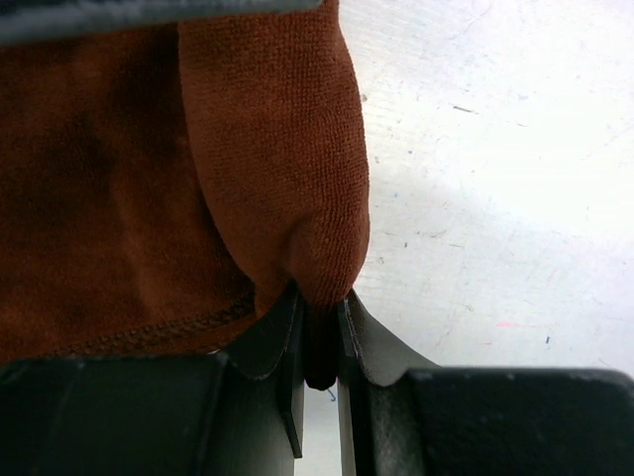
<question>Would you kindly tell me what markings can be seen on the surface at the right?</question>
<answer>It has small dark scuffs and specks, along with a faint pink mark.</answer>
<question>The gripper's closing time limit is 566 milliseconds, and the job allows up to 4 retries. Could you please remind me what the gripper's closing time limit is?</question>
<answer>The gripper's closing time limit is 566 milliseconds.</answer>
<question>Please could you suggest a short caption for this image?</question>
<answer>Gripper pinching a reddish-brown cloth</answer>
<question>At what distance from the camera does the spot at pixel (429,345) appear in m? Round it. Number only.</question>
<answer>0.21</answer>
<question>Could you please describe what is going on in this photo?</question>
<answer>A dark two-fingered gripper at the bottom of the view is pinching part of a reddish-brown cloth. The cloth covers much of the left side, over a white surface with small marks and scuffs. A blurry grey edge crosses the top left corner.</answer>
